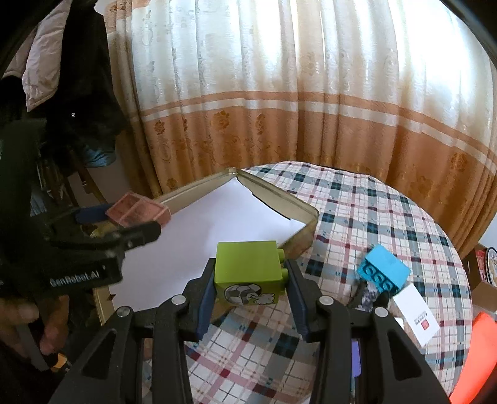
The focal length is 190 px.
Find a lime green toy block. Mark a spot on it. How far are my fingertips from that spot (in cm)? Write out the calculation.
Where the fingertips would meet: pixel (252, 266), depth ≈ 12.9 cm
Lime green toy block: pixel (249, 274), depth ≈ 10.1 cm
Ahead = object depth − fingertip depth = 10.1 − 12.9 = -2.8 cm
Right of the fingertips ≈ -0.2 cm
Down from the fingertips ≈ -0.4 cm
Total distance = √(ahead² + right² + down²) = √((-2.8)² + (-0.2)² + (-0.4)²) = 2.8 cm
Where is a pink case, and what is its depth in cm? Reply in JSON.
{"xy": [133, 209], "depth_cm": 16.3}
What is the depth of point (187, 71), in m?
0.59
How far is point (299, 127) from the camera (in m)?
0.58
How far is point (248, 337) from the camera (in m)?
0.17
